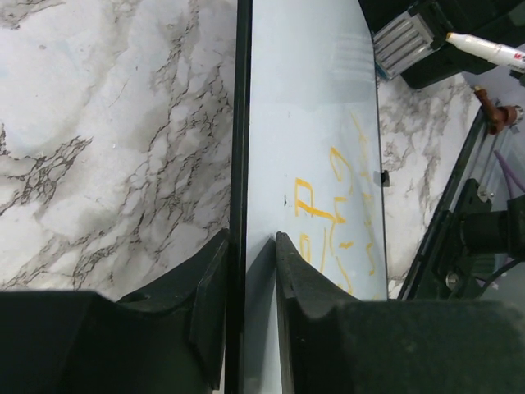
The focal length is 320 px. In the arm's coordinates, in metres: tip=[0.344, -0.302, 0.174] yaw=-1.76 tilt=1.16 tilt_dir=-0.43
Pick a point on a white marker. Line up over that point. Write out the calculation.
White marker: at (498, 53)
Where the gripper would land: (250, 241)
Error right in the picture: about 0.135 m
Error up in the picture: about 0.112 m
Picture right, in the arm's axes = (cos(yaw), sin(yaw)) = (cos(-1.76), sin(-1.76)) = (-0.188, -0.982)
Picture up, in the arm's axes = (-sin(yaw), cos(yaw)) = (0.982, -0.188)
Move = error right * picture right + error up * picture up = 0.135 * (-0.188, -0.982) + 0.112 * (0.982, -0.188) = (0.085, -0.154) m
Goal = tip + move = (0.344, -0.302) + (0.085, -0.154) = (0.429, -0.456) m
Distance to move = sqrt(0.085^2 + (-0.154)^2) = 0.176 m
Lined up to begin with (within 0.02 m)? 0.176 >= 0.02, so no
